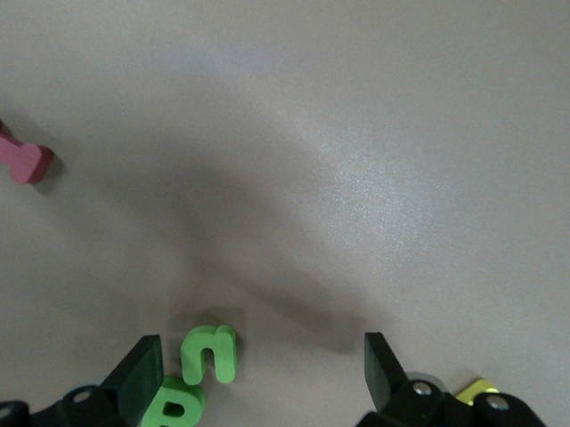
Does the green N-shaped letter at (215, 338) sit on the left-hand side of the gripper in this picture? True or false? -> True.
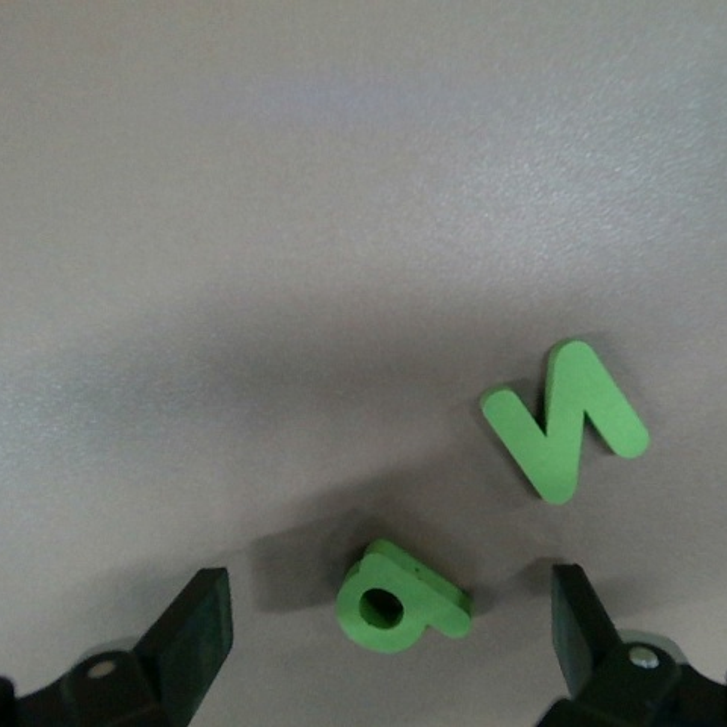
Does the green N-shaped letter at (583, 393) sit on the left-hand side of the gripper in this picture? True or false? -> False.
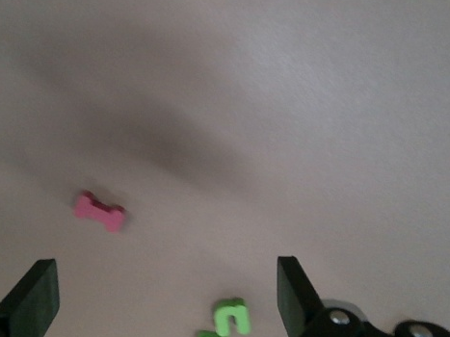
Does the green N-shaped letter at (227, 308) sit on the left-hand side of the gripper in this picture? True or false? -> False.
